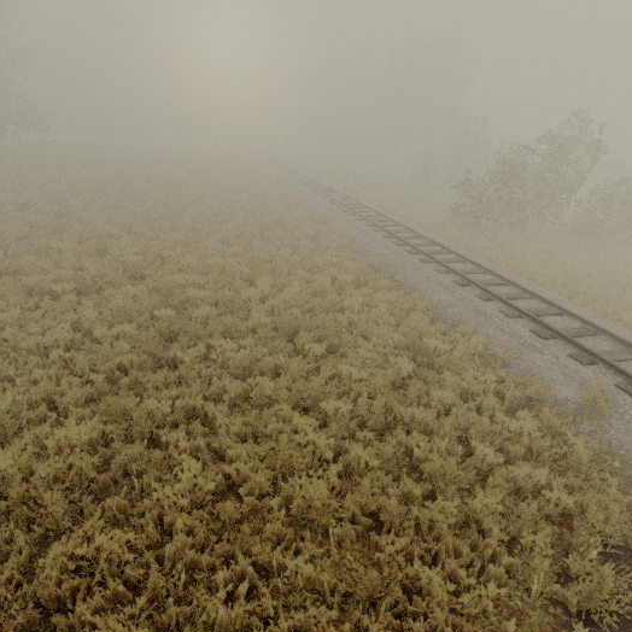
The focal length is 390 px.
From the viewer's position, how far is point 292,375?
8399 mm

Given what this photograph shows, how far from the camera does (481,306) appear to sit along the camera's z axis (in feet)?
38.3

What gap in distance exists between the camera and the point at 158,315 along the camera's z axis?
10.0 meters

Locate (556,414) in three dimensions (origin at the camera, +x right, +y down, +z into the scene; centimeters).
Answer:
(489, 197, 779)

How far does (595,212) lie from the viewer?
22866mm

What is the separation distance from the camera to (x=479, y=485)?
19.8 ft

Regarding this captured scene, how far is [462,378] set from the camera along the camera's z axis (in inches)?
363

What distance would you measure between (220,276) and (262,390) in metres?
6.16

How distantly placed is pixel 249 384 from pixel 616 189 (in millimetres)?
24056

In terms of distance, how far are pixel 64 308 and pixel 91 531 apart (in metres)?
7.55

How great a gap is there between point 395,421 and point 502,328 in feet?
16.6

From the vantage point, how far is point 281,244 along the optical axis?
16.9 metres

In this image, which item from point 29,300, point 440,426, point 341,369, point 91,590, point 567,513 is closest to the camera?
point 91,590

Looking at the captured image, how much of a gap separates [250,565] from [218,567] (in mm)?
377

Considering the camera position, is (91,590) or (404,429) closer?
(91,590)

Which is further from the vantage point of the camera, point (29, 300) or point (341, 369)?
point (29, 300)

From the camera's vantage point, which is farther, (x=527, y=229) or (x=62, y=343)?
(x=527, y=229)

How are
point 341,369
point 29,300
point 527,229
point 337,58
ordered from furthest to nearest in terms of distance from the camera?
1. point 337,58
2. point 527,229
3. point 29,300
4. point 341,369

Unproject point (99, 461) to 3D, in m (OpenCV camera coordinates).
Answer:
(-3.38, 2.26, 6.27)

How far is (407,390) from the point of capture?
8.31 meters

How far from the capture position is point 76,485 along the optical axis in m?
5.69

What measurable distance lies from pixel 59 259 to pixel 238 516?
11466 millimetres

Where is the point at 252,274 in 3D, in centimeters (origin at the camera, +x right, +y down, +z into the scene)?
(-213, -145, 1312)
